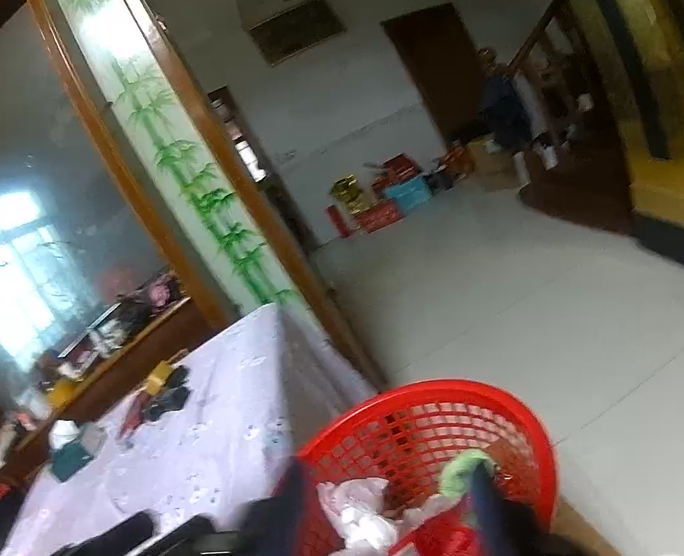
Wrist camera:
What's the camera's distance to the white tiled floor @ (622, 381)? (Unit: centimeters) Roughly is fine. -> From where the picture was taken, the white tiled floor @ (622, 381) is about 105 cm away.
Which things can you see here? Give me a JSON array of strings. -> ["red plastic basket", "table with a pale patterned cloth", "glass panel with green bamboo design", "mirror", "tissue box", "boxes and bags on the floor", "dark door", "staircase", "tiled floor"]
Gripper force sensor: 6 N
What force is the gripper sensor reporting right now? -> The gripper force sensor is reporting 6 N.
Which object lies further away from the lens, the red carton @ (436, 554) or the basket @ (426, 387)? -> From the camera's viewpoint, the farther of the red carton @ (436, 554) and the basket @ (426, 387) is the basket.
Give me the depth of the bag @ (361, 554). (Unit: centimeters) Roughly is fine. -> The bag @ (361, 554) is at a depth of 22 cm.
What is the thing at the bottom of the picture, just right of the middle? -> a red plastic basket
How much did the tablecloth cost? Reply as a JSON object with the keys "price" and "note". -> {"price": null, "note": "The photo doesn't show what the tablecloth cost, so I can't tell."}
